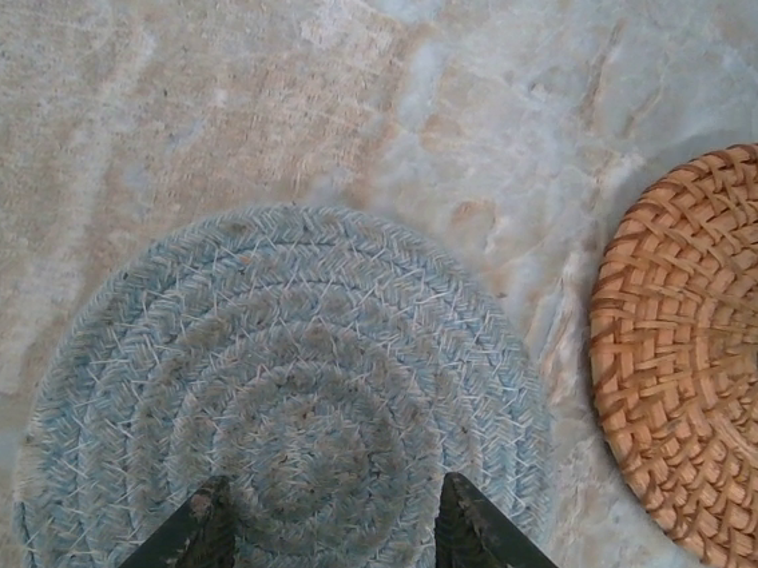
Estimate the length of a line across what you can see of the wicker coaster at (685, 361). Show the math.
Real size ≈ 8.5 cm
Opposite edges: (673, 170), (673, 539)
Size in pixels = 539 - 170 = 369 px
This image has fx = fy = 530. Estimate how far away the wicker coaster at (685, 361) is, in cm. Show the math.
Depth = focal length · real size / size in pixels = 530 · 8.5 / 369 = 12.2 cm
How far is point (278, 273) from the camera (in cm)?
10.4
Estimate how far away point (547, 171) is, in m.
0.12
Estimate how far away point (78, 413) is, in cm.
10.0
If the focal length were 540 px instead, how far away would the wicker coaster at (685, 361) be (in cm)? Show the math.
Depth = focal length · real size / size in pixels = 540 · 8.5 / 369 = 12.4 cm
